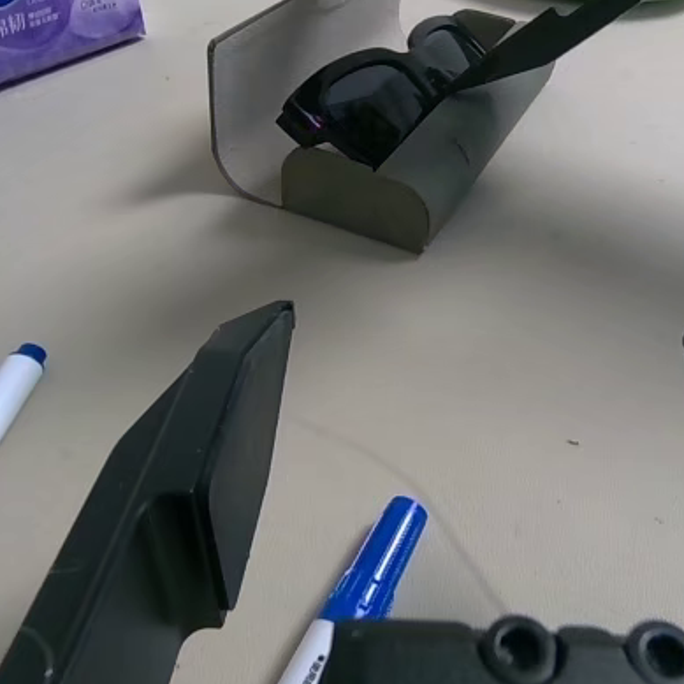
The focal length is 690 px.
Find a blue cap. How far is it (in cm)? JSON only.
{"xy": [364, 589], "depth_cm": 14.3}
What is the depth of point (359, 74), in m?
0.250
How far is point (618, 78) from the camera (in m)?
0.351
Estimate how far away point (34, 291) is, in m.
0.211
